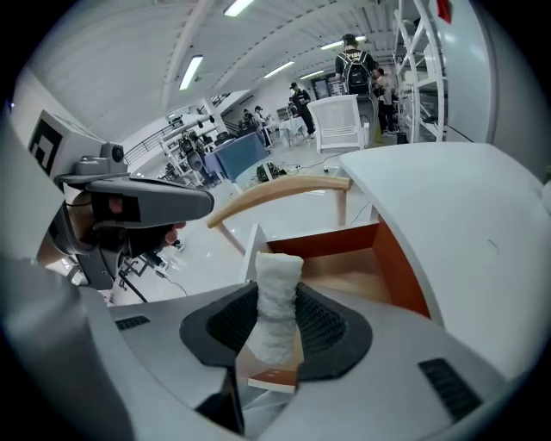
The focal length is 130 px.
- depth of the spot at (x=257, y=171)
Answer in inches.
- Around 83.7 in.
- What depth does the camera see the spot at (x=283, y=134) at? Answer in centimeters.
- Around 309.1 cm.
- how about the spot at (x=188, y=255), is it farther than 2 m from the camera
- Nope.
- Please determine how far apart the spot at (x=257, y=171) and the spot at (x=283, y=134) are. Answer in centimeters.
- Around 179.4 cm.
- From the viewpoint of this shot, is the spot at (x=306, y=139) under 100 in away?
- Nope.
